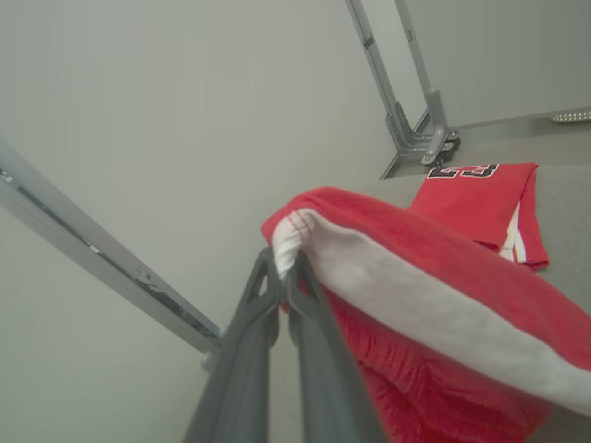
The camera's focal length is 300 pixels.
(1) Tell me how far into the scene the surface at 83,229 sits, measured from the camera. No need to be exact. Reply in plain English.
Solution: The surface at 83,229 has a depth from the camera of 20 inches.
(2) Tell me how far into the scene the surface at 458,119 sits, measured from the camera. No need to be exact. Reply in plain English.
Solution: The surface at 458,119 has a depth from the camera of 43 inches.
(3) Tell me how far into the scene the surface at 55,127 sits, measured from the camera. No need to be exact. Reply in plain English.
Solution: The surface at 55,127 has a depth from the camera of 19 inches.
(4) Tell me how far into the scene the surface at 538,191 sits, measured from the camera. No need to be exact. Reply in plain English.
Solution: The surface at 538,191 has a depth from the camera of 16 inches.
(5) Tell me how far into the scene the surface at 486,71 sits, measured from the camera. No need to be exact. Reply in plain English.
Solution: The surface at 486,71 has a depth from the camera of 37 inches.
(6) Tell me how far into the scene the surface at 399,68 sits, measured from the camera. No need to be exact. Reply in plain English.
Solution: The surface at 399,68 has a depth from the camera of 43 inches.
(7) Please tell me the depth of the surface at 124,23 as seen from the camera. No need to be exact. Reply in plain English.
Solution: The surface at 124,23 sits 21 inches from the camera.
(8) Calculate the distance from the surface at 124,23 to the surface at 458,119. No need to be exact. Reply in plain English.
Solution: Between the surface at 124,23 and the surface at 458,119, the distance is 42 inches.
